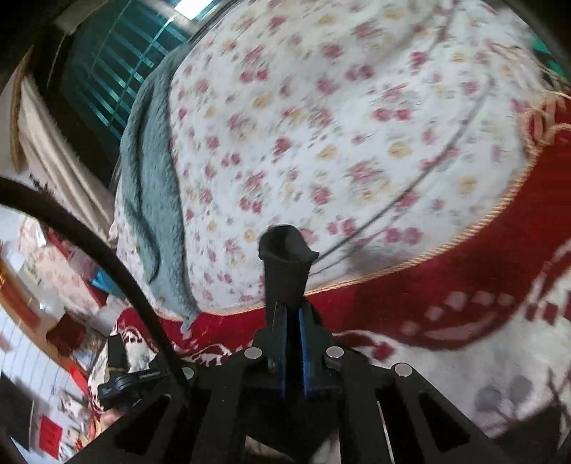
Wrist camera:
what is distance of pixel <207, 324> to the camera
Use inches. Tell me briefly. Around 19.0 inches.
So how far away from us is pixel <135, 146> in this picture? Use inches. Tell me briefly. Its depth is about 15.5 inches.
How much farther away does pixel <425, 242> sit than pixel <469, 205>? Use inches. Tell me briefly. 1.8 inches.
